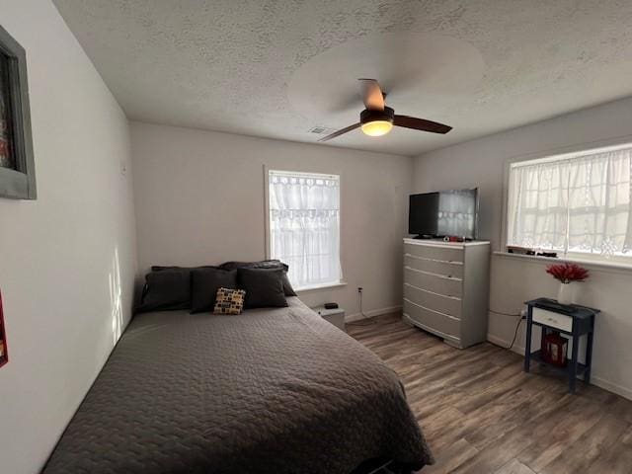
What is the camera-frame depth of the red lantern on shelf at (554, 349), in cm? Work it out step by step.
Edge pixels: (554, 331), (554, 366)
Physical size parallel to the image plane ~ 31.8 cm
Size in pixels = 366 - 331 = 35 px
Focal length ~ 270 px
Depth = focal length * physical size / size in pixels = 270 * 31.8 / 35 = 245.3 cm
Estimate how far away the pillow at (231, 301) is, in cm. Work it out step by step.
Edge pixels: (215, 301), (244, 301)
Physical size parallel to the image plane ~ 26.2 cm
Size in pixels = 244 - 215 = 29 px
Depth = focal length * physical size / size in pixels = 270 * 26.2 / 29 = 243.9 cm
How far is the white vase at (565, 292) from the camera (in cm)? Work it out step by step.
Edge pixels: (566, 282), (566, 304)
Physical size parallel to the image plane ~ 20.5 cm
Size in pixels = 304 - 282 = 22 px
Depth = focal length * physical size / size in pixels = 270 * 20.5 / 22 = 251.6 cm
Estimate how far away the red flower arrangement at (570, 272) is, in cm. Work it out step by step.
Edge pixels: (546, 272), (589, 273)
Physical size parallel to the image plane ~ 38.1 cm
Size in pixels = sqrt((589 - 546)**2 + (273 - 272)**2) = 43 px
Depth = focal length * physical size / size in pixels = 270 * 38.1 / 43 = 239.2 cm
